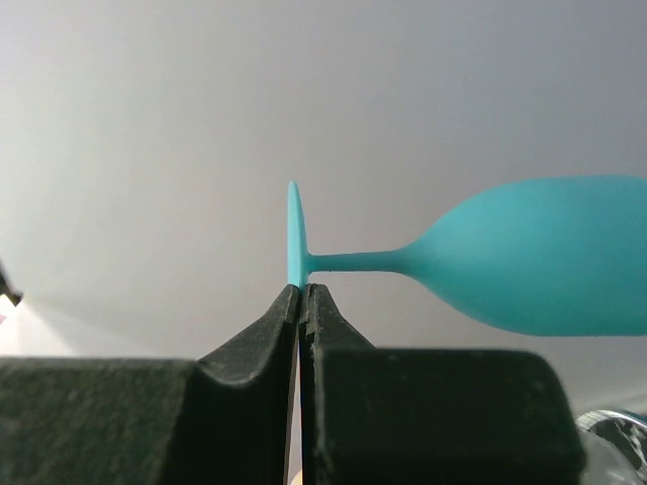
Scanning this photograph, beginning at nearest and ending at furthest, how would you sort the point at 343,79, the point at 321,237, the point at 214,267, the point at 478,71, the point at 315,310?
1. the point at 315,310
2. the point at 478,71
3. the point at 343,79
4. the point at 321,237
5. the point at 214,267

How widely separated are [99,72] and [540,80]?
0.378 meters

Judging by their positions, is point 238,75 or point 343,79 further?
point 238,75

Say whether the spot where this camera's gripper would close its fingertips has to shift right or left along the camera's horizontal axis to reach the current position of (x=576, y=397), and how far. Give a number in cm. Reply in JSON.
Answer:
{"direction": "right", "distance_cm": 2.9}

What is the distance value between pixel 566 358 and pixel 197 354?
68.4cm

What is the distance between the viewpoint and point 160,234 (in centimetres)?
54.8

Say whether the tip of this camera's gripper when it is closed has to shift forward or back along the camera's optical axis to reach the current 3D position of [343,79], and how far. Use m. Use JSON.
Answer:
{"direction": "forward", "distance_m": 0.160}

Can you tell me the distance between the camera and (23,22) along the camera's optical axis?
0.357m

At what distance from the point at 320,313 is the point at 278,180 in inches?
12.48

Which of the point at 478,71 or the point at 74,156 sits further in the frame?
the point at 74,156

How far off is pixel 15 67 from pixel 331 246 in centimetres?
37.5

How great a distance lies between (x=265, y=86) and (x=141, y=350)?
2.764 ft

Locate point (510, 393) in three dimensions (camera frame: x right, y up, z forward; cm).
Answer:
(1.5, -1.2, 3.3)

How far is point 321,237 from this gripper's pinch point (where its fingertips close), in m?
0.311

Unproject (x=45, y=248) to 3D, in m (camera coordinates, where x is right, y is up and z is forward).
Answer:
(-0.484, -0.003, 0.684)

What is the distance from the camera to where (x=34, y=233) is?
0.657m

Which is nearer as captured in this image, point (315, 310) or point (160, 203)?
point (315, 310)

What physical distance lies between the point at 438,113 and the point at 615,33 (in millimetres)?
115

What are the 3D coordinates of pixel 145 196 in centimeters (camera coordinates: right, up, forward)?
(-22.2, 6.2, 49.1)

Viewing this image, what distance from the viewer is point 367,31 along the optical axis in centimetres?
27.8

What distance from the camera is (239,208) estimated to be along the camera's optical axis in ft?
1.508

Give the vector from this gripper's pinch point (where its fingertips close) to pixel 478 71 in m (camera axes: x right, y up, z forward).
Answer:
(0.117, 0.140, 0.128)

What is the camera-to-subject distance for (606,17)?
23.4 centimetres

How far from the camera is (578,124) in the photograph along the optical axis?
28.4 cm

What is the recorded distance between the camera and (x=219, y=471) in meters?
0.046

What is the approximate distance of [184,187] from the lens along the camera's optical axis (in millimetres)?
457

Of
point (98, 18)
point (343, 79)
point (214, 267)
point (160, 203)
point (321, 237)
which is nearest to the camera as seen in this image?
point (343, 79)
